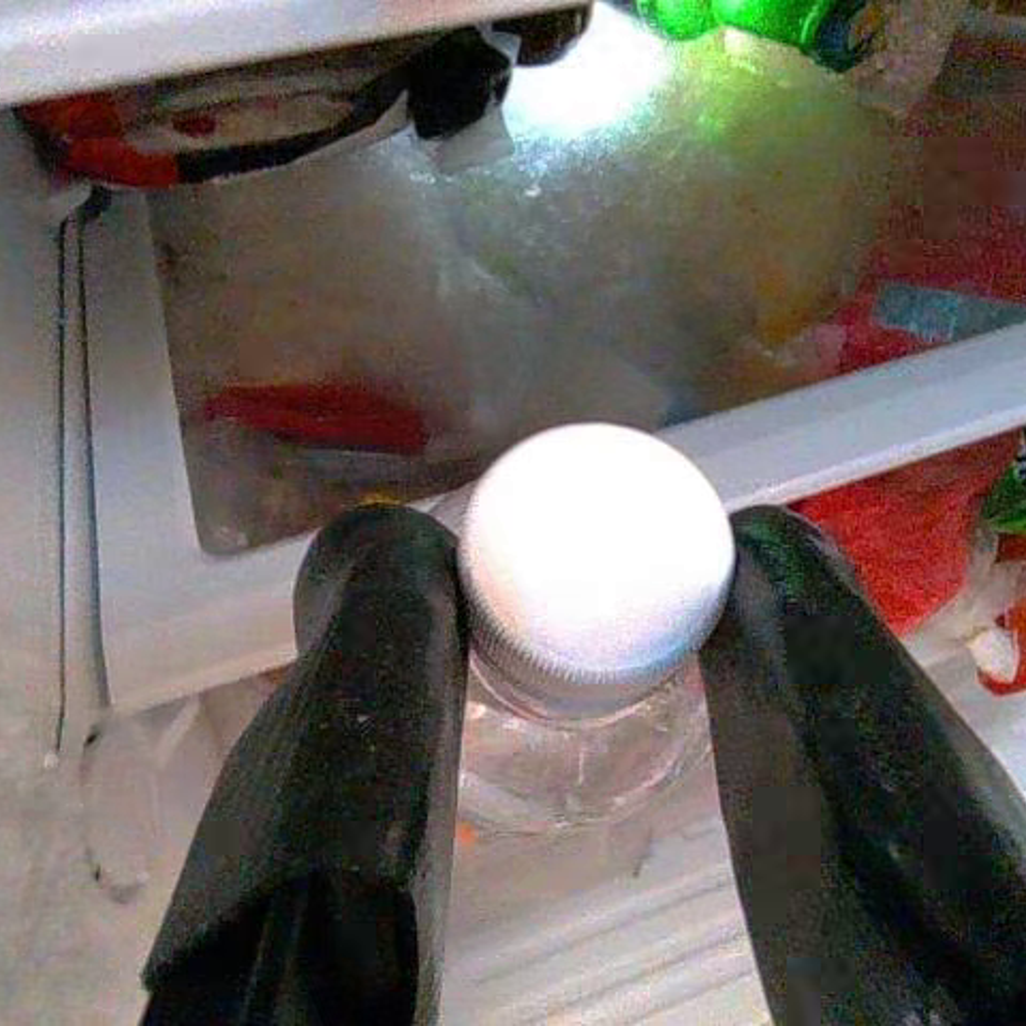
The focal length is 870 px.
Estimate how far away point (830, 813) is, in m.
0.062
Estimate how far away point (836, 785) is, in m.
0.062
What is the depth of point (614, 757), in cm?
12.8
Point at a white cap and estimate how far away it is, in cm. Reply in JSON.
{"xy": [593, 535], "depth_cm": 8.9}
